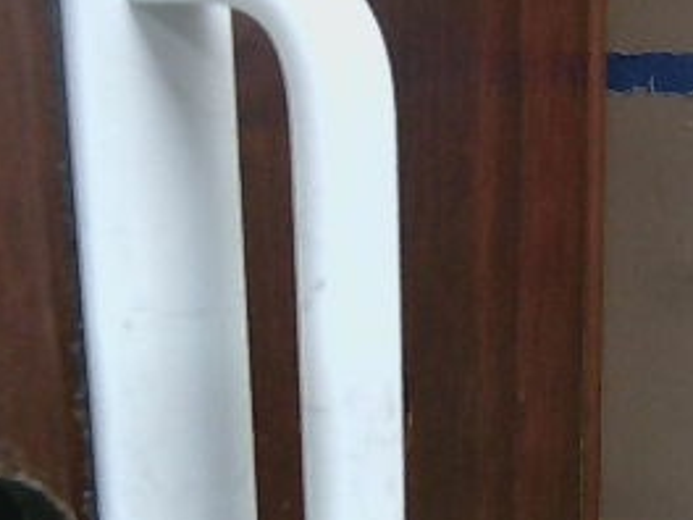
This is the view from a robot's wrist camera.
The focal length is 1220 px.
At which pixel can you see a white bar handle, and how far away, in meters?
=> (339, 424), 0.149 metres
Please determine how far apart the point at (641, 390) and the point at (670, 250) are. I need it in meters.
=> 0.037 metres
